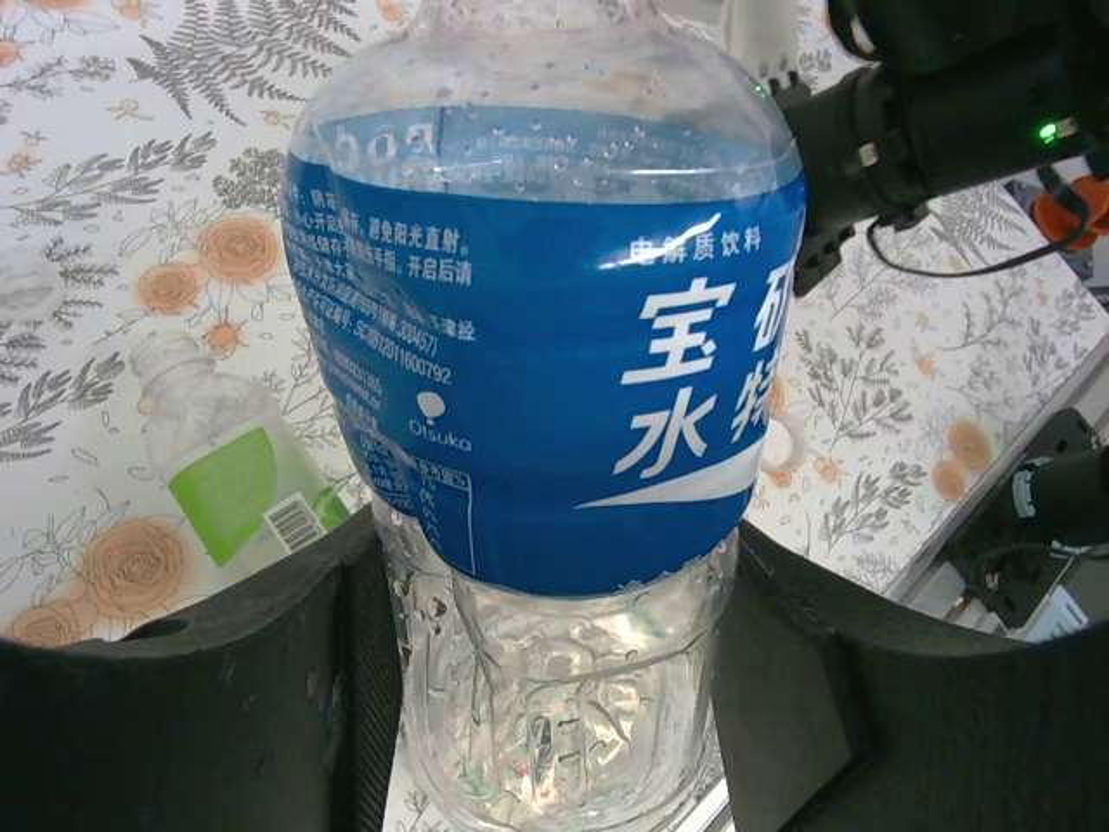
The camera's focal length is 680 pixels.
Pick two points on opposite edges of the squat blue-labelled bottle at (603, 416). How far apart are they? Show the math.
Physical size ≈ 5.3 cm
Edge pixels: (338, 416), (766, 416)
Apparent size = 766 - 338 = 428 px
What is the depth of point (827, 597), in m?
0.08
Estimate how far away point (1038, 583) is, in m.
0.46
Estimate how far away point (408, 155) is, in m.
0.06
